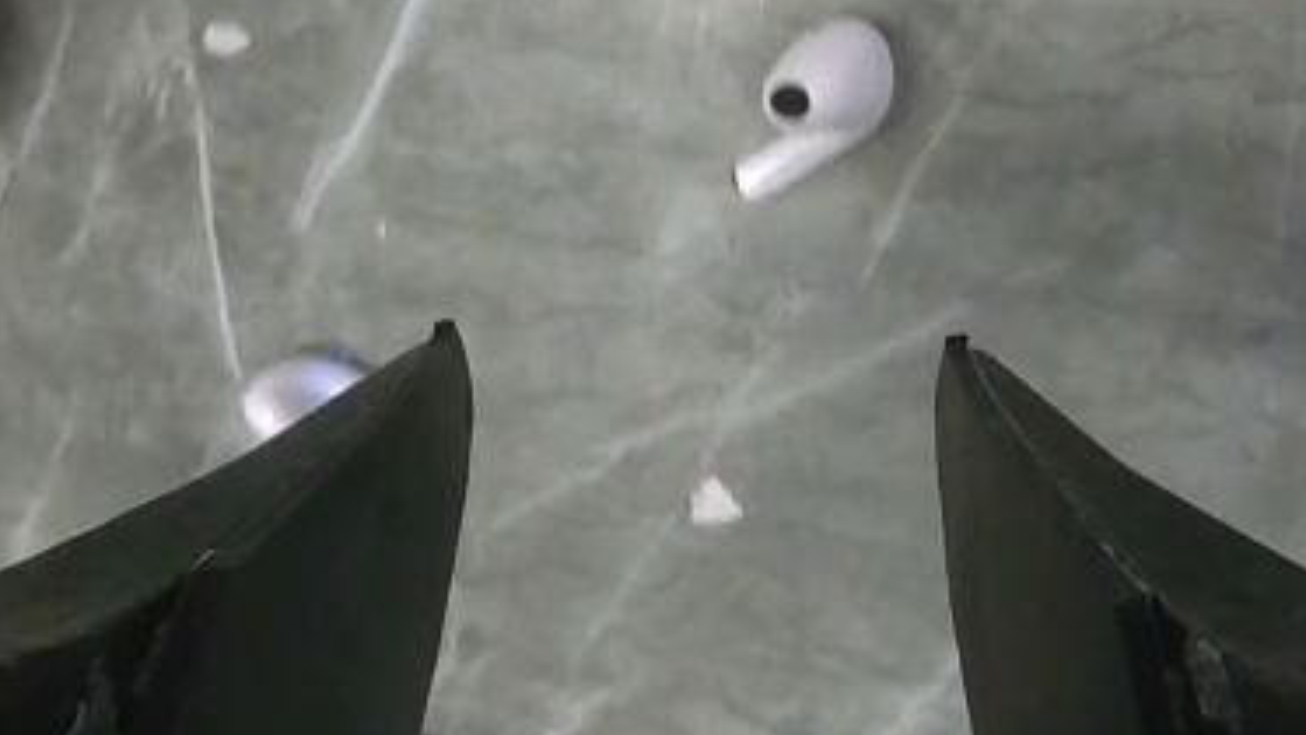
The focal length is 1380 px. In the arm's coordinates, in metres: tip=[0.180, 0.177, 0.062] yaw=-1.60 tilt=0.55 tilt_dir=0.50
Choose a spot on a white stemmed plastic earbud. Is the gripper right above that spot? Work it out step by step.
White stemmed plastic earbud: pixel (828, 96)
Spot straight below the gripper: (826, 189)
Gap right in the picture ≈ 0.003 m
Gap up in the picture ≈ 0.019 m
Picture right, in the arm's axes = (cos(yaw), sin(yaw)) = (cos(-1.60), sin(-1.60)) = (-0.029, -1.000)
Picture up, in the arm's axes = (-sin(yaw), cos(yaw)) = (1.000, -0.029)
Move = gap right × picture right + gap up × picture up = 0.003 × (-0.029, -1.000) + 0.019 × (1.000, -0.029) = (0.019, -0.004) m
Target = tip + move = (0.180, 0.177) + (0.019, -0.004) = (0.199, 0.173) m
Length of the move = √(0.019² + (-0.004)²) = 0.019 m
Lined up (within 0.02 m)? 0.019 < 0.02, so yes
